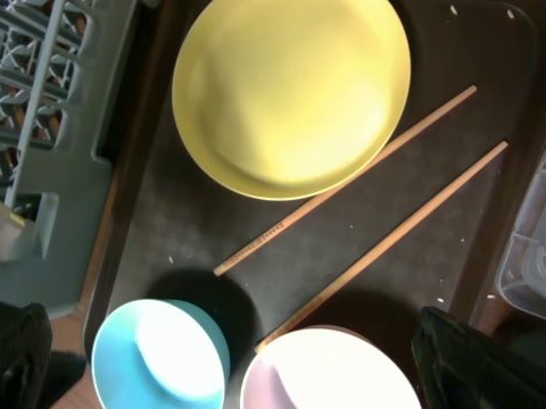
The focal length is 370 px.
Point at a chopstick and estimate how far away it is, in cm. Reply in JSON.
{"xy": [421, 214], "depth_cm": 26.6}
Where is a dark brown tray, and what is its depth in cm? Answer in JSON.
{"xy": [183, 220], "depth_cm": 33.3}
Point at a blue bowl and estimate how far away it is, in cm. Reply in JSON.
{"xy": [160, 365], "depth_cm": 33.7}
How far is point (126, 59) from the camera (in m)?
0.34
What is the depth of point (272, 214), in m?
0.30
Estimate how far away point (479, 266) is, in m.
0.26
